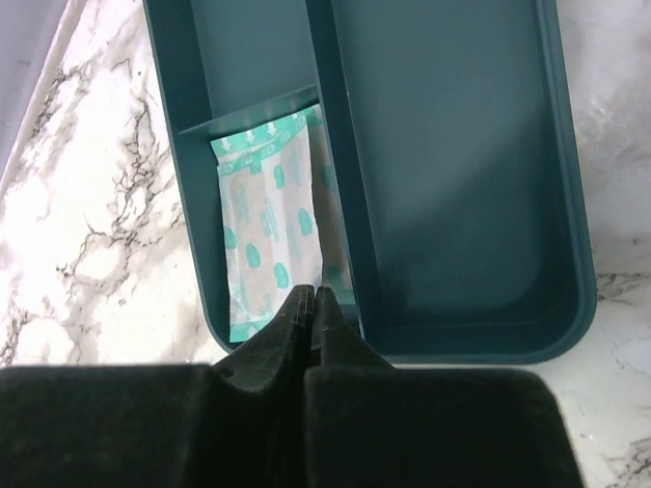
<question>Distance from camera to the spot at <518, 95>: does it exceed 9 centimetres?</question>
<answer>yes</answer>
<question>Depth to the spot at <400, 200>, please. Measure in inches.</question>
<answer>6.6</answer>
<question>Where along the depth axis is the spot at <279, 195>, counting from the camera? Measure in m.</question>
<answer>0.183</answer>
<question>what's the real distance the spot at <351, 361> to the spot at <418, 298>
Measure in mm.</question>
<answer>95</answer>
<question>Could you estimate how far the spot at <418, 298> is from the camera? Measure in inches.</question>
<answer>6.7</answer>
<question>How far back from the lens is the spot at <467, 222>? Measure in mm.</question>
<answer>157</answer>
